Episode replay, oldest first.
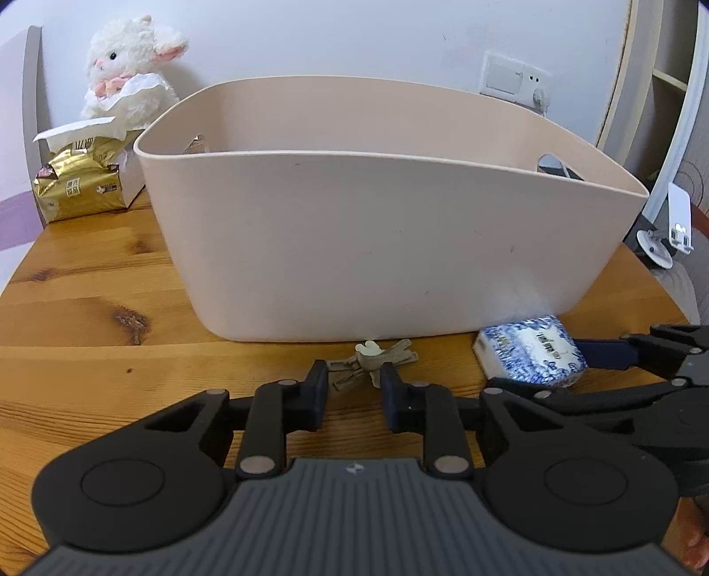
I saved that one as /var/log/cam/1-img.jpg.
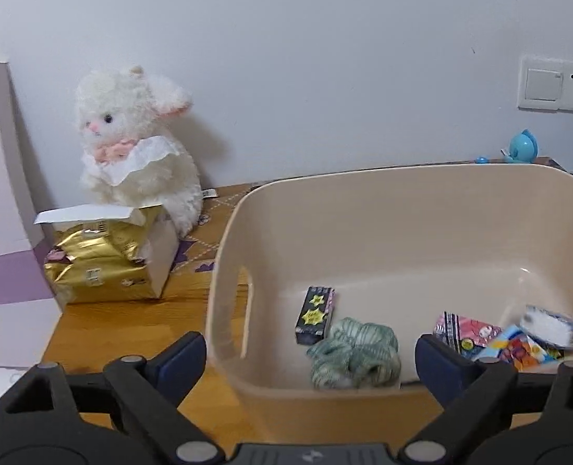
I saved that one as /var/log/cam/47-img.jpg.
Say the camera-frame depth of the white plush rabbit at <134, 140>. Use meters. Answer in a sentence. Relative to the camera, the white plush rabbit at <134, 140> sits at a depth of 0.436 m.
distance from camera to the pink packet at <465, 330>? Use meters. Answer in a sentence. The camera's distance to the pink packet at <465, 330> comes out to 0.278 m.
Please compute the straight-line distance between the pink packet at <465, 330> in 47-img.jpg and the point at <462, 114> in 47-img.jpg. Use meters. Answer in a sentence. The 3D distance between the pink packet at <465, 330> in 47-img.jpg and the point at <462, 114> in 47-img.jpg comes to 0.394 m.
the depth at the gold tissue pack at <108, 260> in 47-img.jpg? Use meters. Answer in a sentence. The camera's distance to the gold tissue pack at <108, 260> in 47-img.jpg comes out to 0.386 m.
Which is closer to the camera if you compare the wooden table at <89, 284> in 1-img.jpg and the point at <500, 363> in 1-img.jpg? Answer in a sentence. Measured from the camera, the closer of the wooden table at <89, 284> in 1-img.jpg and the point at <500, 363> in 1-img.jpg is the point at <500, 363> in 1-img.jpg.
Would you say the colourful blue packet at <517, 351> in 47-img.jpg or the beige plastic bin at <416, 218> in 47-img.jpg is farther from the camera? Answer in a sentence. Given the colourful blue packet at <517, 351> in 47-img.jpg and the beige plastic bin at <416, 218> in 47-img.jpg, the farther one from the lens is the beige plastic bin.
